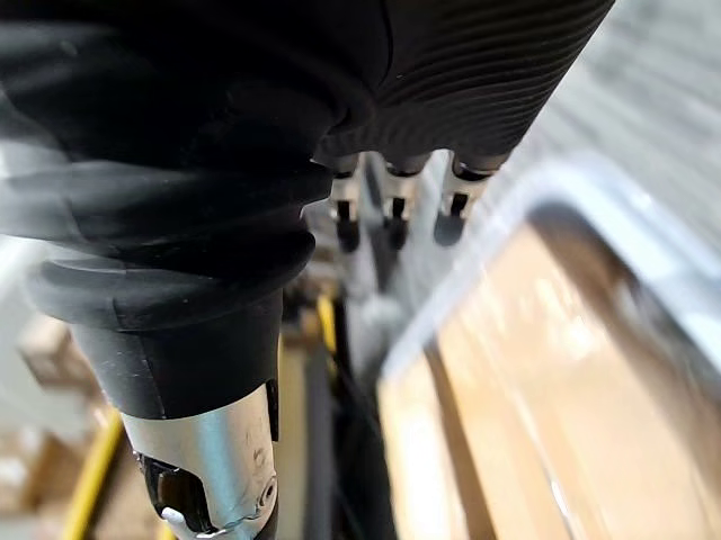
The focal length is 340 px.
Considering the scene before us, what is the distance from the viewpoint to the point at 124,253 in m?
0.05

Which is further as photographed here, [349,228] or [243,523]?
[349,228]

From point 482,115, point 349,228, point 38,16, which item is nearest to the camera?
point 38,16

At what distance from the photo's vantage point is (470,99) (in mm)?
68

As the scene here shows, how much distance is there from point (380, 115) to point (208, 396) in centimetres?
6.6

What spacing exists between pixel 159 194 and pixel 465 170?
10.4 cm

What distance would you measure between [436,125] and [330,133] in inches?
1.01

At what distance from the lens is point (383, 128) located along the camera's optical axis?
77 mm

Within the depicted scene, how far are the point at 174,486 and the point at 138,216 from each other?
59mm

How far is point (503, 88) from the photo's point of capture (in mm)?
66

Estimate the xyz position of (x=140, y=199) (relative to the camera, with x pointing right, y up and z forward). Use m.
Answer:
(-0.027, 0.011, 0.043)

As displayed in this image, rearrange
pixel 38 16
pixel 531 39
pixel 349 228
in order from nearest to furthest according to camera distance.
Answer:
pixel 38 16, pixel 531 39, pixel 349 228

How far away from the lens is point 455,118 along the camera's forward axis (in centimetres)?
7.5

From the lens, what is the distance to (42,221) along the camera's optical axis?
0.04m

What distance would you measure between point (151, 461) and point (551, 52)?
0.11 m

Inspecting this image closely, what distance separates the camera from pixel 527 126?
8.5cm

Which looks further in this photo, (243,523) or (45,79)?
(243,523)

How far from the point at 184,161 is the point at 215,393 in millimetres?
43

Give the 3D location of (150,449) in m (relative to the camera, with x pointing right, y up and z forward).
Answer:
(-0.041, -0.033, 0.069)

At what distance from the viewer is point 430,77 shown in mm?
60

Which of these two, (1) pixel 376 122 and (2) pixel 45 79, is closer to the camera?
(2) pixel 45 79

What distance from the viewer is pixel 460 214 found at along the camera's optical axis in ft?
0.50

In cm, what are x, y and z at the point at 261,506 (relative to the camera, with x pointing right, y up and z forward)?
(-2.3, -5.6, 8.7)
